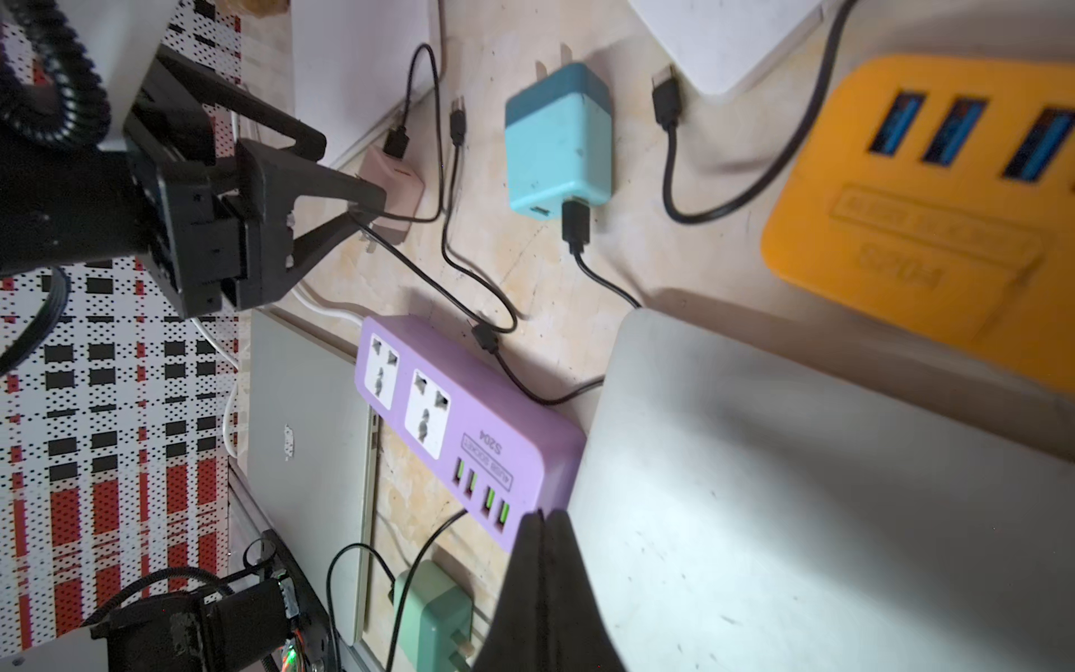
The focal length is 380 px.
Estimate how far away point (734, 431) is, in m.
0.120
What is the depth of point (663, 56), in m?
0.146
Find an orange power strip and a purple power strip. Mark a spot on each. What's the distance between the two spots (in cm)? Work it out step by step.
Orange power strip: pixel (931, 222), depth: about 8.0 cm
Purple power strip: pixel (464, 429), depth: about 17.6 cm
Offset in the image plane: about 13.5 cm
Depth offset = 17.6 - 8.0 = 9.6 cm
Distance = sqrt(offset in the image plane^2 + depth offset^2) = sqrt(13.5^2 + 9.6^2) = 16.6 cm
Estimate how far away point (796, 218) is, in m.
0.095
